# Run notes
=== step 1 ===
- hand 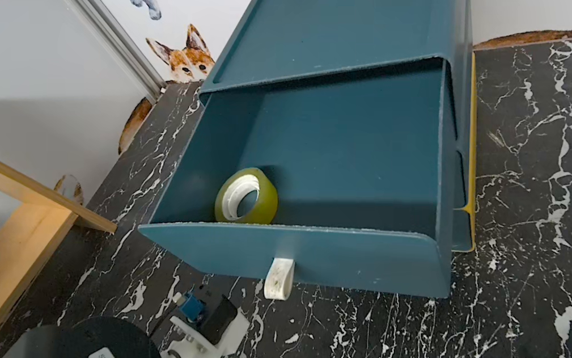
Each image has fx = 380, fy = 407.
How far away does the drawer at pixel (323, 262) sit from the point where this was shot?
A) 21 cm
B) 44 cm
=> A
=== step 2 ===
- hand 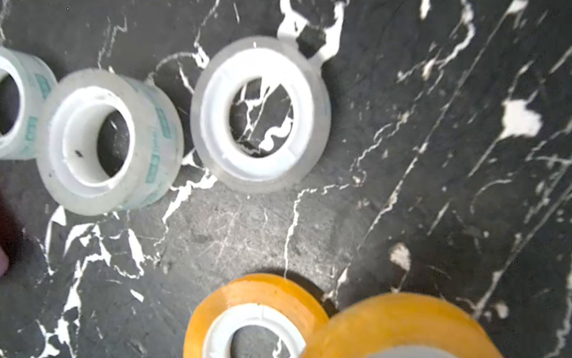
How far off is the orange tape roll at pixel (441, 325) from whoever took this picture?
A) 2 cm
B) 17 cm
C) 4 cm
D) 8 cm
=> D
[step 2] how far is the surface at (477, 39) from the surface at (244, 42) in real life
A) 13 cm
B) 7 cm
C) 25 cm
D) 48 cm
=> B
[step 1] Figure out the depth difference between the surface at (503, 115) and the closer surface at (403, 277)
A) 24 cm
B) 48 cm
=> A
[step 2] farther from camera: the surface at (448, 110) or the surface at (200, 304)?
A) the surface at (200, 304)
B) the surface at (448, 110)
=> A
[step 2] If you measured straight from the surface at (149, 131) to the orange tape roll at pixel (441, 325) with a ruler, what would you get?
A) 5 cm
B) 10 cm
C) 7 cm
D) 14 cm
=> B
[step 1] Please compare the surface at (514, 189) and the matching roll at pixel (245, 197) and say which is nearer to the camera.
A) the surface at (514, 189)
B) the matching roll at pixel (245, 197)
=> B
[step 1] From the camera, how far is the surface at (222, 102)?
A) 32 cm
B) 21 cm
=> A
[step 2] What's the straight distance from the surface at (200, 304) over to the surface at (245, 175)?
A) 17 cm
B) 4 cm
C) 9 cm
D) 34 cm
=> B
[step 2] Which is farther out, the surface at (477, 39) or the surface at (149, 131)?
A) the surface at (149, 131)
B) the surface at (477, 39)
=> A
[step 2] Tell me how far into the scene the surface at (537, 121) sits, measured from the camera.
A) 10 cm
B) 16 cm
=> A
